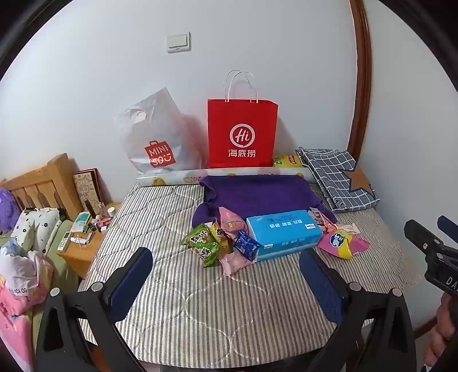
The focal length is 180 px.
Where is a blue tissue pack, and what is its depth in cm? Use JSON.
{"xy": [286, 233], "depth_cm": 33.8}
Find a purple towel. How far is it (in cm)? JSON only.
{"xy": [261, 194], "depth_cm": 54.8}
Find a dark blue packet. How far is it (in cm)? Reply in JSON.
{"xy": [245, 244], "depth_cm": 32.4}
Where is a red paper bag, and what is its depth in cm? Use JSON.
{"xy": [242, 127], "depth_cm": 54.2}
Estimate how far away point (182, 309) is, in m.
0.260
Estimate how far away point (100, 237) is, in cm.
58.8
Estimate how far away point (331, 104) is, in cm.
59.4
